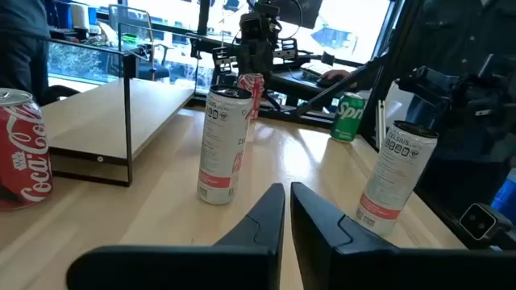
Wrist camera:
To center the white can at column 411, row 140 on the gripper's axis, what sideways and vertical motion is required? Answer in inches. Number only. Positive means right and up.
[6.7, -1.7]
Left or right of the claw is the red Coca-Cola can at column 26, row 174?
left
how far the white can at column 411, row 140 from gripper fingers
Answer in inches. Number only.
10.5
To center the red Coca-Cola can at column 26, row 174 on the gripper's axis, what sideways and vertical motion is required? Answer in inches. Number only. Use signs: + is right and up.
[-10.3, -2.6]
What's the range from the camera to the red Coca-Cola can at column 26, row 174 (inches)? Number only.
10.9
